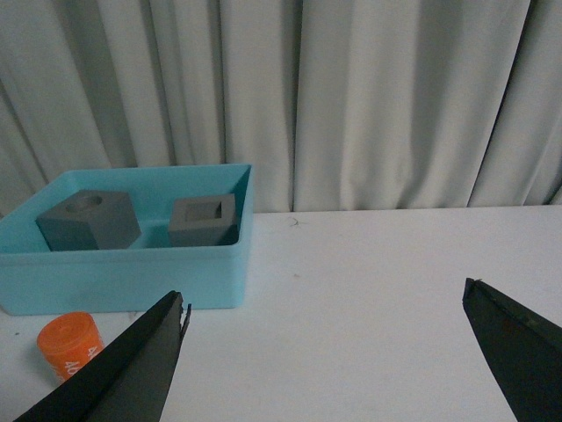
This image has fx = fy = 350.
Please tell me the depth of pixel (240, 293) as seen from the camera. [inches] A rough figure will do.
Close to 17 inches.

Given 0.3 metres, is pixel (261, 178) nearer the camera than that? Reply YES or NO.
NO

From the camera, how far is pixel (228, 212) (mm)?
That's 481 millimetres.

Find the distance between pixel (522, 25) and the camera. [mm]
450 millimetres from the camera.

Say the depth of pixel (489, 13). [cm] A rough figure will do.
Approximately 45 centimetres.

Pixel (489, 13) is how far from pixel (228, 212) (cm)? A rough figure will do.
They're about 43 centimetres apart.

